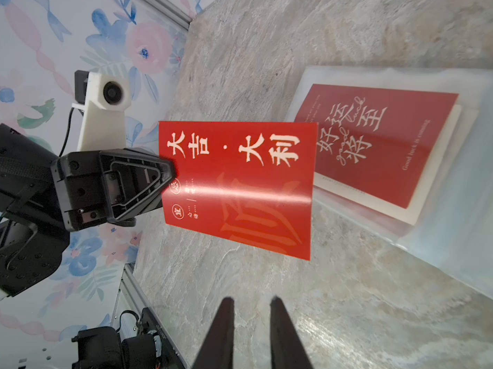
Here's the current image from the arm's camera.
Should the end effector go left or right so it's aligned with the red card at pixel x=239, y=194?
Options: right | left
left
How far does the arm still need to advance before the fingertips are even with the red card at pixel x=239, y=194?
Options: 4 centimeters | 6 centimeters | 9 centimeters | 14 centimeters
9 centimeters
